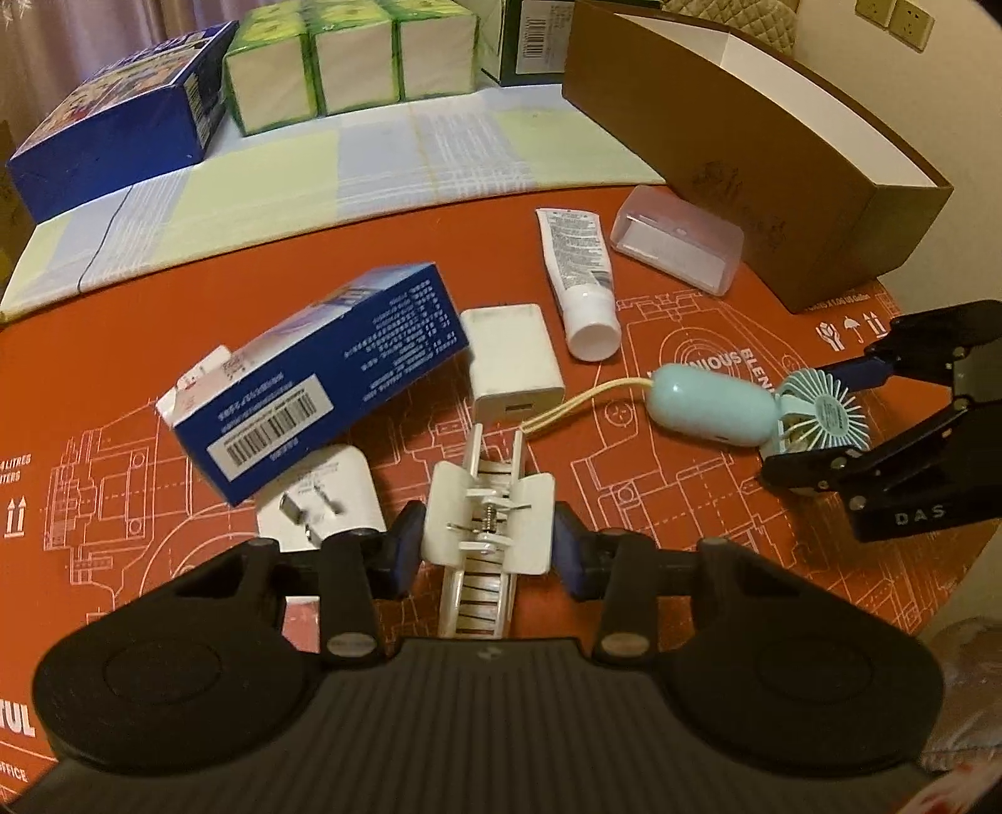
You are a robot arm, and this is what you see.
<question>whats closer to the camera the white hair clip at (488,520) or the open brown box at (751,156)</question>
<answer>The closer one is the white hair clip.</answer>
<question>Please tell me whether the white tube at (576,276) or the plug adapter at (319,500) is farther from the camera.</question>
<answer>My answer is the white tube.</answer>
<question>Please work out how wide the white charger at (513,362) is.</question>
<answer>That'd be about 4.0 cm.</answer>
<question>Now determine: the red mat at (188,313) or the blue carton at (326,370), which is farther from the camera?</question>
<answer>The red mat, by depth.</answer>
